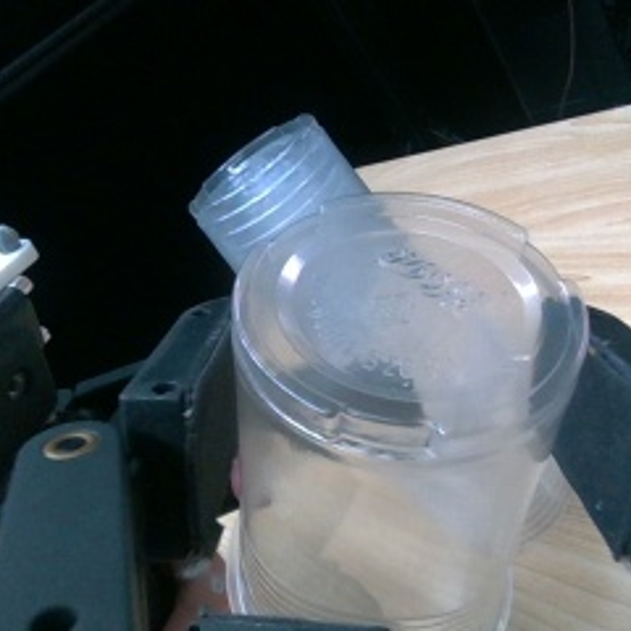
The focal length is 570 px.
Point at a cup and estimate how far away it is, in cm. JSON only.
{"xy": [411, 322], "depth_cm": 9.5}
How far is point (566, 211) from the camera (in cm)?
38.8
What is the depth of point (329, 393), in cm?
8.6
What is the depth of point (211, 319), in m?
0.102
